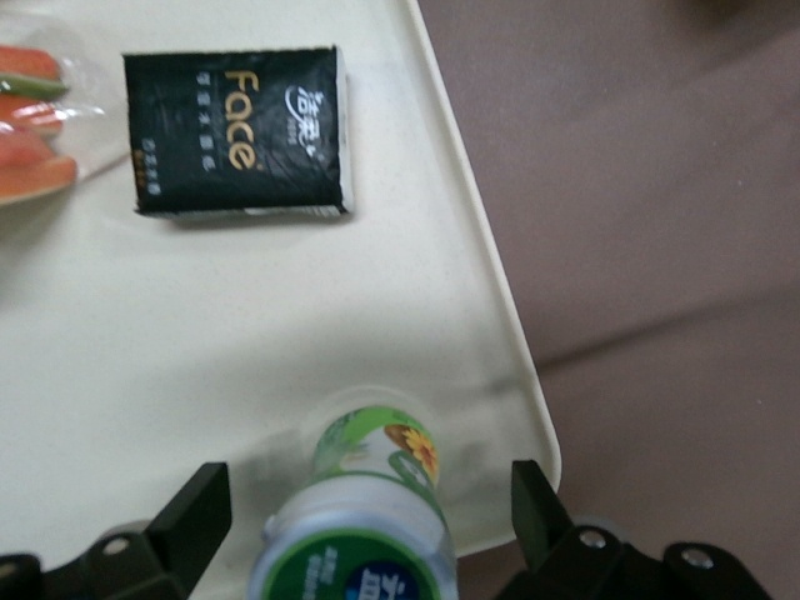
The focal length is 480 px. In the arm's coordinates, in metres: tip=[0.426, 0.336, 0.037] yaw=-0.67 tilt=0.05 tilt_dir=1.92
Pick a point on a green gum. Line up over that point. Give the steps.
Green gum: pixel (364, 518)
Going straight down, the gripper lands at: (375, 466)
Gap right in the picture ≈ 0.003 m
Gap up in the picture ≈ 0.007 m (as if seen from straight overhead; perspective puts the point's pixel below the landing spot)
Picture right, in the arm's axes = (cos(yaw), sin(yaw)) = (cos(-0.67), sin(-0.67)) = (0.784, -0.621)
Picture up, in the arm's axes = (-sin(yaw), cos(yaw)) = (0.621, 0.784)
Move = gap right · picture right + gap up · picture up = 0.003 · (0.784, -0.621) + 0.007 · (0.621, 0.784) = (0.007, 0.004) m
Target = tip + move = (0.426, 0.336) + (0.007, 0.004) = (0.433, 0.340) m
Distance to move = √(0.007² + 0.004²) = 0.008 m
Lined up before moving (within 0.02 m)? 0.008 < 0.02, so yes
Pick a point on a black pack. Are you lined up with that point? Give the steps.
Black pack: pixel (238, 131)
Going straight down, the gripper lands at: (375, 466)
Gap right in the picture ≈ -0.045 m
Gap up in the picture ≈ 0.110 m
Picture right, in the arm's axes = (cos(yaw), sin(yaw)) = (cos(-0.67), sin(-0.67)) = (0.784, -0.621)
Picture up, in the arm's axes = (-sin(yaw), cos(yaw)) = (0.621, 0.784)
Move = gap right · picture right + gap up · picture up = -0.045 · (0.784, -0.621) + 0.110 · (0.621, 0.784) = (0.033, 0.114) m
Target = tip + move = (0.426, 0.336) + (0.033, 0.114) = (0.459, 0.450) m
Distance to move = √(0.033² + 0.114²) = 0.119 m
Lined up (within 0.02 m)? 0.119 ≥ 0.02, so no
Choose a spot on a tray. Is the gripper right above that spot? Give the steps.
Tray: pixel (188, 364)
Going straight down, the gripper lands at: (375, 466)
Gap right in the picture ≈ -0.081 m
Gap up in the picture ≈ 0.025 m
Picture right, in the arm's axes = (cos(yaw), sin(yaw)) = (cos(-0.67), sin(-0.67)) = (0.784, -0.621)
Picture up, in the arm's axes = (-sin(yaw), cos(yaw)) = (0.621, 0.784)
Move = gap right · picture right + gap up · picture up = -0.081 · (0.784, -0.621) + 0.025 · (0.621, 0.784) = (-0.048, 0.070) m
Target = tip + move = (0.426, 0.336) + (-0.048, 0.070) = (0.378, 0.406) m
Distance to move = √((-0.048)² + 0.070²) = 0.085 m
Lined up (within 0.02 m)? 0.085 ≥ 0.02, so no
